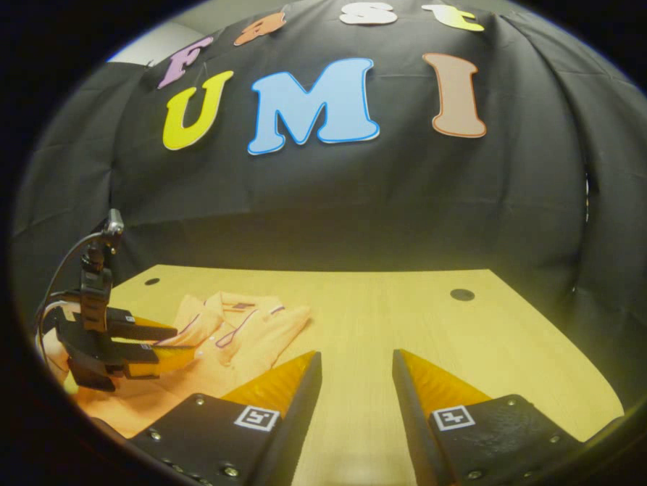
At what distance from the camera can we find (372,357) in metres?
0.284

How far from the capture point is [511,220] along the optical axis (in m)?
0.453

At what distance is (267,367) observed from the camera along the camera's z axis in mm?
266

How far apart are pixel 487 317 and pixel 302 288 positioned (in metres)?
0.399

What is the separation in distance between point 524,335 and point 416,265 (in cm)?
35.3

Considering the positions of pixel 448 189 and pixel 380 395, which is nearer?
pixel 380 395

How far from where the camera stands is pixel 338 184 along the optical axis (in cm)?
54.2

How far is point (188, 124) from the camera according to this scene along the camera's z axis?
55.9 cm

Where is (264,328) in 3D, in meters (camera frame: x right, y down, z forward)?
(-0.099, 0.154, 0.343)

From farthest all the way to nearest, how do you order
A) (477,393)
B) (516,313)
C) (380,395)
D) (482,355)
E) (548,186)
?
(548,186)
(516,313)
(482,355)
(380,395)
(477,393)

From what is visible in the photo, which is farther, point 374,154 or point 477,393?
point 374,154

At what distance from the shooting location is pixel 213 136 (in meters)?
0.581

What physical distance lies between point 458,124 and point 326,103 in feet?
1.091

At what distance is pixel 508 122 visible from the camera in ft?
1.244

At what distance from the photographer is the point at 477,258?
522 millimetres

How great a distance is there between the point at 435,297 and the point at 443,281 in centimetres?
8.8

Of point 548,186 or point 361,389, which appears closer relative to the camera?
point 361,389

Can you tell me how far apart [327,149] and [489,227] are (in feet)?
1.541

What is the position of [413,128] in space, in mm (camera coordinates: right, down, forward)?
(199, -313, 456)

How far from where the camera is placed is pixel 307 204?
1.886 ft

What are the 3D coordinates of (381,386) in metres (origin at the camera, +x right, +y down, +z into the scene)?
(0.064, 0.200, 0.228)

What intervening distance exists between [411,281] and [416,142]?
0.378 metres

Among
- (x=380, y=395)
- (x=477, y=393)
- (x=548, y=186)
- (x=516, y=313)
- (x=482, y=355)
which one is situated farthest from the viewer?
(x=548, y=186)
